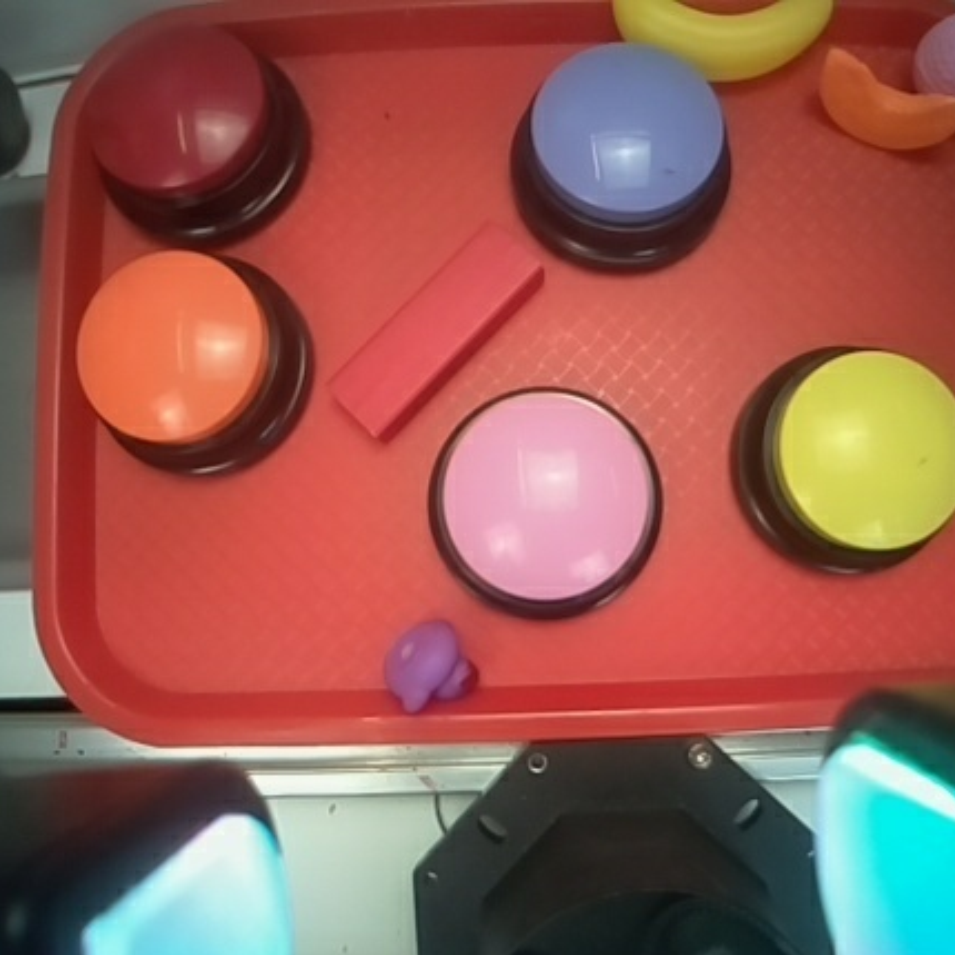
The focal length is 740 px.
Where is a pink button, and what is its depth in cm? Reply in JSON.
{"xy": [549, 498], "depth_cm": 25.5}
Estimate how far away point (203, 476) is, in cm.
28.3
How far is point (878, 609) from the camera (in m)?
0.289
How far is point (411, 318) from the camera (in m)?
0.279
